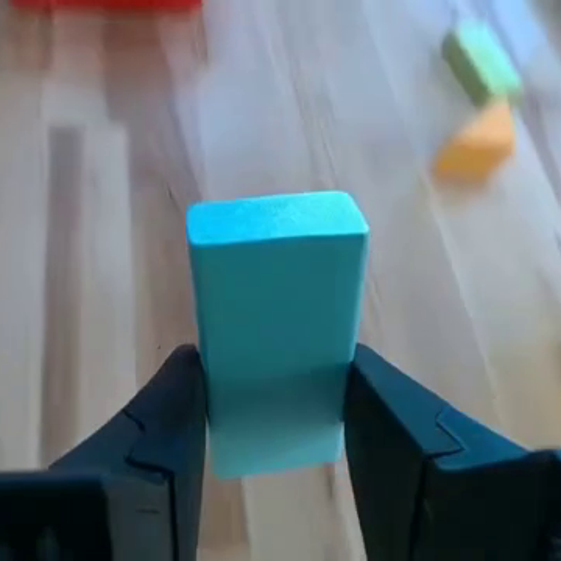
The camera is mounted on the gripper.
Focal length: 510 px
**Tell me which of the teal block at column 278, row 246 and the light green block at column 479, row 59 is more distant from the lens.**
The light green block.

**Please work out how wide the teal block at column 278, row 246 is. Give it in meters. No need to be exact.**
0.03 m.

**how far apart the light green block at column 479, row 59 and the teal block at column 278, row 246
Give it in meters. No need to be exact.**
0.35 m.

**What's the depth to the orange block at column 479, row 148? Give it in meters. No need to be exact.**
0.30 m.

